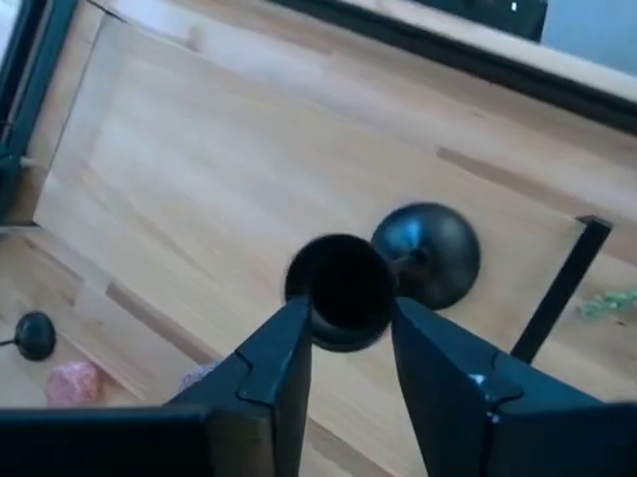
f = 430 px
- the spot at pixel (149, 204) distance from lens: 14 inches
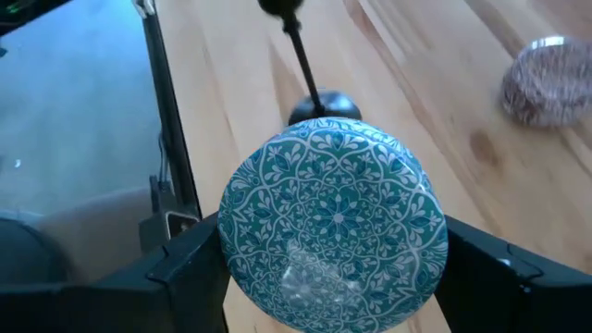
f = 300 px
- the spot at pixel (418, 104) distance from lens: 11 inches
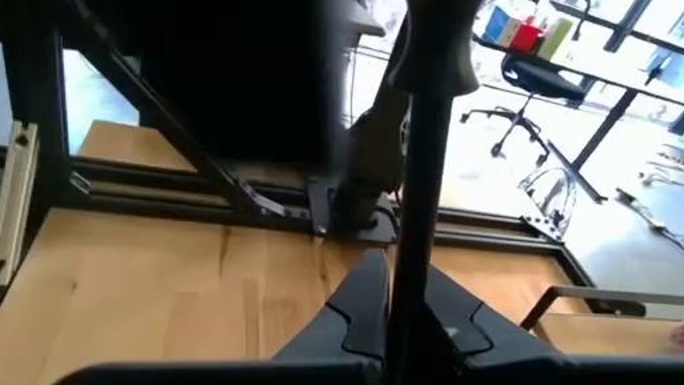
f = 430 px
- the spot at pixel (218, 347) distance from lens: 14 inches
